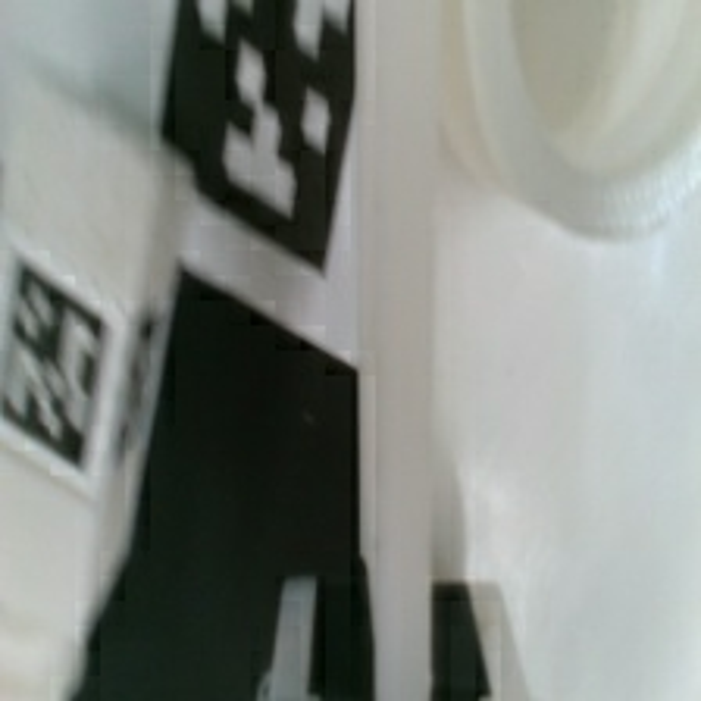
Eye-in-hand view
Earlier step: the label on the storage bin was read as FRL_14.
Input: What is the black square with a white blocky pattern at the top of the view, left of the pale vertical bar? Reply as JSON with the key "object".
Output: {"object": "fiducial marker"}
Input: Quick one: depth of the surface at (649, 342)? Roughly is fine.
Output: The depth is 134 millimeters.
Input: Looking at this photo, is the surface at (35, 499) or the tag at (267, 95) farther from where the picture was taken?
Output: The tag at (267, 95) is farther.
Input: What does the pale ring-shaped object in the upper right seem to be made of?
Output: Probably plastic
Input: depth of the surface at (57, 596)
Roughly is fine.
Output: The camera is 112 millimeters from the surface at (57, 596).
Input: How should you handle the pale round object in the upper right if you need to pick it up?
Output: Grip its rim gently
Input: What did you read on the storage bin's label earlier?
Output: FRL_14
